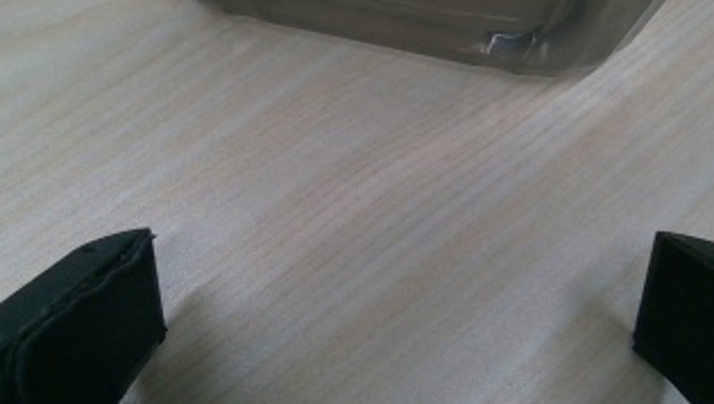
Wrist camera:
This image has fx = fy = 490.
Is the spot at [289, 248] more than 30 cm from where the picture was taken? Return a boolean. false
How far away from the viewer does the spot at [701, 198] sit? 11.7 cm
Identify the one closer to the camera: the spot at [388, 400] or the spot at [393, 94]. the spot at [388, 400]
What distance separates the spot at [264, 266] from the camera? 10.6 cm
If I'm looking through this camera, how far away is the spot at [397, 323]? 10.1 cm
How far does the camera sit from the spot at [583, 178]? 11.9 cm
